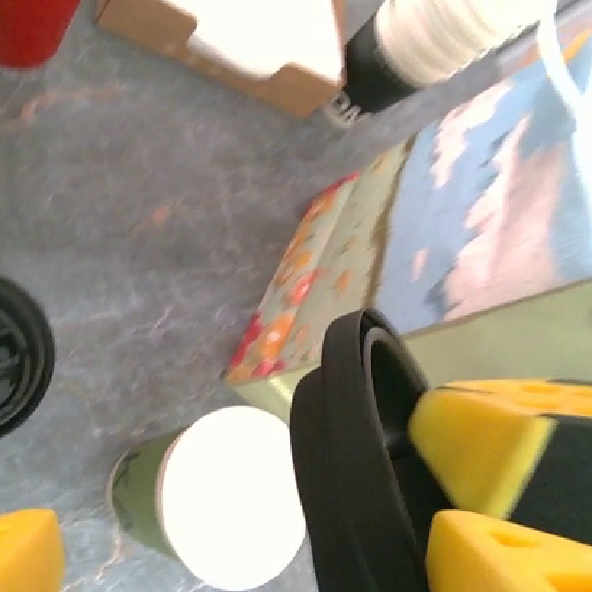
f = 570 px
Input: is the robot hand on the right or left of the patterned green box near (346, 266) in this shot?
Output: Left.
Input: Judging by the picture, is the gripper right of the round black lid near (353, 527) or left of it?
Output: Left.
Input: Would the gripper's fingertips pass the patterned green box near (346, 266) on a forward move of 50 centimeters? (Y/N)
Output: Y.
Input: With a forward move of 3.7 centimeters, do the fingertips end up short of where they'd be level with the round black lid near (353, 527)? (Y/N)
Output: N.
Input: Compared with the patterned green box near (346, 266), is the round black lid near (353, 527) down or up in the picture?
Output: Down.
